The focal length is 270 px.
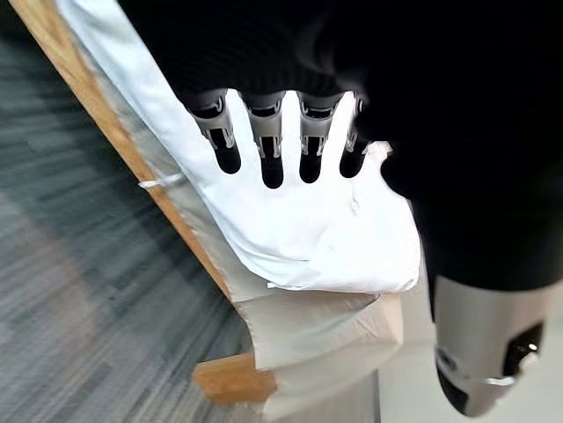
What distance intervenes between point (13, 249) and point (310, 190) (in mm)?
539

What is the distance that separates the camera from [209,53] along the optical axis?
0.073 m

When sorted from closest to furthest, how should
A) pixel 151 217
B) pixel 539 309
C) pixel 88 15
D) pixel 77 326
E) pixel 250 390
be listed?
1. pixel 539 309
2. pixel 88 15
3. pixel 77 326
4. pixel 250 390
5. pixel 151 217

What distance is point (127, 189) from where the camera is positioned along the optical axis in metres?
0.714

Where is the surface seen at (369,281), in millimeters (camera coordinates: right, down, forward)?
(127, 83, 424)

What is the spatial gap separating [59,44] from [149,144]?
0.180 metres

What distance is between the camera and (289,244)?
393 millimetres

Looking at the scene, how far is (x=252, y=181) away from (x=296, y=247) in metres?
0.113

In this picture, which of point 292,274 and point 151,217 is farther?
point 151,217

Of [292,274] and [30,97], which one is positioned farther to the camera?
[30,97]

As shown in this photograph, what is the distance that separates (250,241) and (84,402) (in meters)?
0.449

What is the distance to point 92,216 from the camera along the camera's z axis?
62.1cm

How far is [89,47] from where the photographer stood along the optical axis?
36.4cm

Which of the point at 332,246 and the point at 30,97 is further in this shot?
the point at 30,97

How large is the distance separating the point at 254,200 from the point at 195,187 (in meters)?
0.087

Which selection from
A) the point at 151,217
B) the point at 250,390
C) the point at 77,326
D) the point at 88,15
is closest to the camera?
the point at 88,15

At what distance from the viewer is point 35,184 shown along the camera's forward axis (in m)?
0.552

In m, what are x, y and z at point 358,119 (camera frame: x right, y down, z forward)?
(0.017, -0.025, 0.065)

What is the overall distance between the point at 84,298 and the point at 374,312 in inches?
22.27

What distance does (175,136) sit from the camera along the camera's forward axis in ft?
1.188

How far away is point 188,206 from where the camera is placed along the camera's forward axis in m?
0.452

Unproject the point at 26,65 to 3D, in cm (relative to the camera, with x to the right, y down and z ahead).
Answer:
(-58.3, -36.1, 60.7)

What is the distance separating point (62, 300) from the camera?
52.5cm
